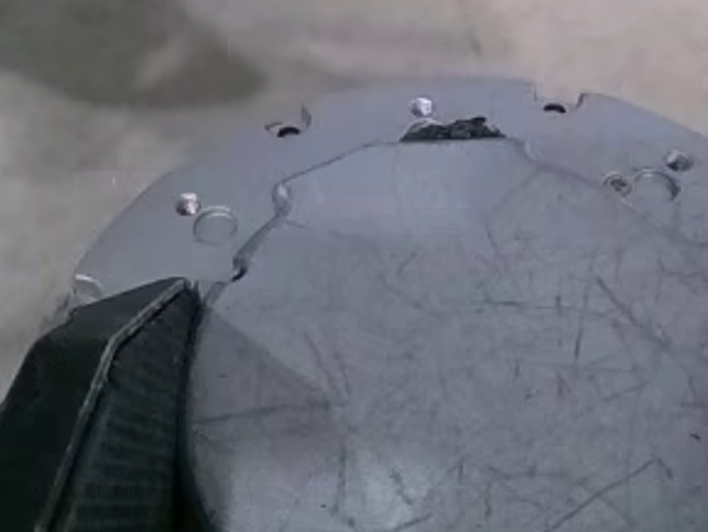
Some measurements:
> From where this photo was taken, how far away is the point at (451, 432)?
93 millimeters
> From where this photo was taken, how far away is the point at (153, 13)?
164 millimeters
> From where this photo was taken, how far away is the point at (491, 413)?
94 millimeters
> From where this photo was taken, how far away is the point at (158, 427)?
90 millimeters
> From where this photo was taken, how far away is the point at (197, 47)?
159 millimeters
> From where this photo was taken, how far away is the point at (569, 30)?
158 millimeters
